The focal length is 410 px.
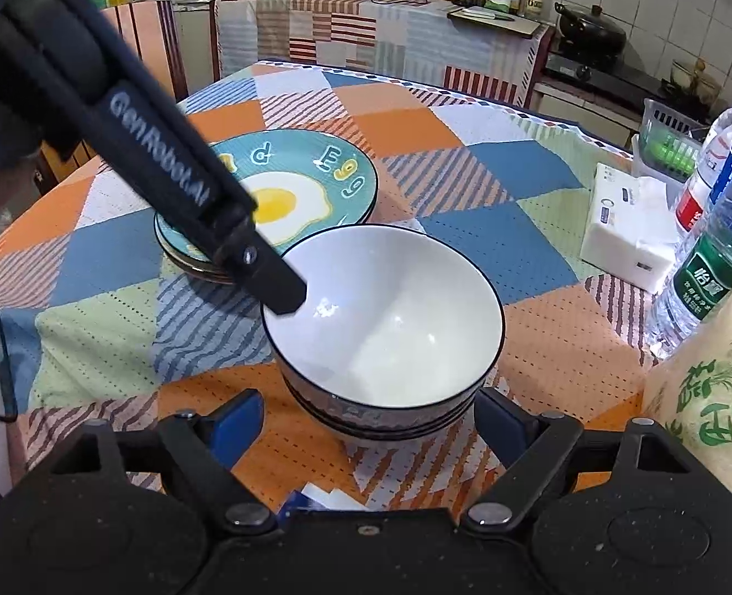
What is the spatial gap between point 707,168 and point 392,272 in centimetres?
34.4

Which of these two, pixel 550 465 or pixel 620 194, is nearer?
pixel 550 465

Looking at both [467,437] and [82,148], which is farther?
[82,148]

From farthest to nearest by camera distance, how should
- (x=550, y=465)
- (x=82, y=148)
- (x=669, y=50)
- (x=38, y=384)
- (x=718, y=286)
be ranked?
(x=669, y=50) → (x=82, y=148) → (x=38, y=384) → (x=718, y=286) → (x=550, y=465)

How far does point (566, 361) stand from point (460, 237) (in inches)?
6.04

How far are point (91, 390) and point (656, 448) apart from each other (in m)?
0.34

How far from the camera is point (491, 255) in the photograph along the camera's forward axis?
36.4 centimetres

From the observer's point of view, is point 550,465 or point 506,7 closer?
point 550,465

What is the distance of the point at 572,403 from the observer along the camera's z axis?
263 mm

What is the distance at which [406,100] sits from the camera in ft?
1.93

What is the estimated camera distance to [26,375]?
257mm

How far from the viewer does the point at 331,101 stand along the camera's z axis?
1.897 ft

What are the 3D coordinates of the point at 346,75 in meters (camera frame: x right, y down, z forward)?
(-0.035, -0.395, 0.660)

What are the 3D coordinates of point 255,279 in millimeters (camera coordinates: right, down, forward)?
(-34, -6, 124)

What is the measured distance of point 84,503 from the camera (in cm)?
5.0

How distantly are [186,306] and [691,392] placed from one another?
0.35 metres

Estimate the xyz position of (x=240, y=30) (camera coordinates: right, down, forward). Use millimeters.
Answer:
(-530, -1129, 1419)

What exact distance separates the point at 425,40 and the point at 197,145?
54.12 inches

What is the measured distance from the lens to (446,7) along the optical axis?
1.19 metres

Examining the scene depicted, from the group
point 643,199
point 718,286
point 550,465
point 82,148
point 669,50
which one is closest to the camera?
point 550,465

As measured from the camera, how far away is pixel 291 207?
36.1 centimetres

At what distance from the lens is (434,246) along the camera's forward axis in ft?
0.71

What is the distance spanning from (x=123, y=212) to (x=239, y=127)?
0.21 m
